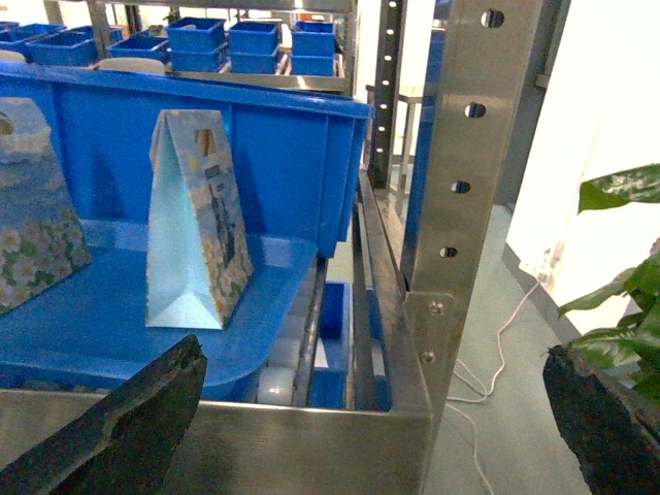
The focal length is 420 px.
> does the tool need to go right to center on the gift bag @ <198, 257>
nope
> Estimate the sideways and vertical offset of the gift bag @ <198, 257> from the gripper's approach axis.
0.109 m left and 0.076 m down
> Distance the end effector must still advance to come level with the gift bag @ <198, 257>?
roughly 0.170 m
